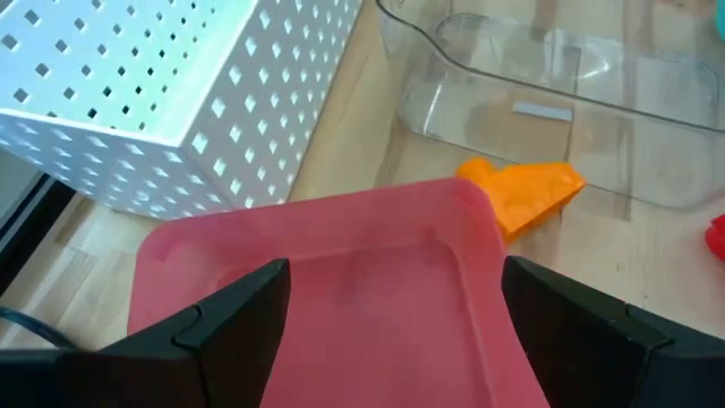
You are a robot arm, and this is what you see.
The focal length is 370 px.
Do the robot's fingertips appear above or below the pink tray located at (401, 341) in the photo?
above
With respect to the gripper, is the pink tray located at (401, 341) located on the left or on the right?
right
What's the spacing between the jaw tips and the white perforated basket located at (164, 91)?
0.300 m
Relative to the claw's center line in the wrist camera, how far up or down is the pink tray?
down: 0.098 m
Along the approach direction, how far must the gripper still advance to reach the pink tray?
0.086 m
